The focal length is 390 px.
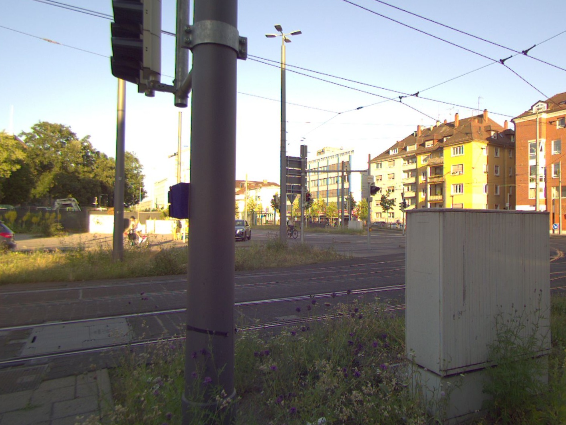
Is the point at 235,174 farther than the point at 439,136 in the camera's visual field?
No

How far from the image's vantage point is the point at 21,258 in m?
12.6

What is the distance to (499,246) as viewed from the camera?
2.78 metres

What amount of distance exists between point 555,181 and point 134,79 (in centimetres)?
6429

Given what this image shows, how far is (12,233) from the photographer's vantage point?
1523 centimetres

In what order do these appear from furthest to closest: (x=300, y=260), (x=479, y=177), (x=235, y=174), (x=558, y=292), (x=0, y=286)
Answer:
(x=479, y=177), (x=300, y=260), (x=0, y=286), (x=558, y=292), (x=235, y=174)

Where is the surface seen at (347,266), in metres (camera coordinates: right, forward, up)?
(1.89, 11.39, -1.52)

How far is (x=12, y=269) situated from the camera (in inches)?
390

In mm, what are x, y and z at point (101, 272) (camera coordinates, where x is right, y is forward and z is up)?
(-4313, 9723, -1383)

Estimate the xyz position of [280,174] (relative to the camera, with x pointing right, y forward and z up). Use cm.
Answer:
(-18, 2766, 255)

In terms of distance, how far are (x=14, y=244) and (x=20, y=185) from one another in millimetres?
68553

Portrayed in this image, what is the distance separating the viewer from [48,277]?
30.6ft

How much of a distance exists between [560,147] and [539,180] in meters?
5.05

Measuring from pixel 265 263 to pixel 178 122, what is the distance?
87.7ft

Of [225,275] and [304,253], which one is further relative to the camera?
[304,253]

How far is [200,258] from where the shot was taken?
42.8 ft

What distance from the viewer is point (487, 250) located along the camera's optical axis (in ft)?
8.94

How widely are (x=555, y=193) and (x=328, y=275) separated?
58.3 m

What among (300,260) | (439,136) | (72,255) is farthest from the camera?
(439,136)

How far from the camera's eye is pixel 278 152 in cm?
2765

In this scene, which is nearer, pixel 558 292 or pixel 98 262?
pixel 558 292

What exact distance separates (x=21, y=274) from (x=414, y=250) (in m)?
9.52

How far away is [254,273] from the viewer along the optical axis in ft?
33.5
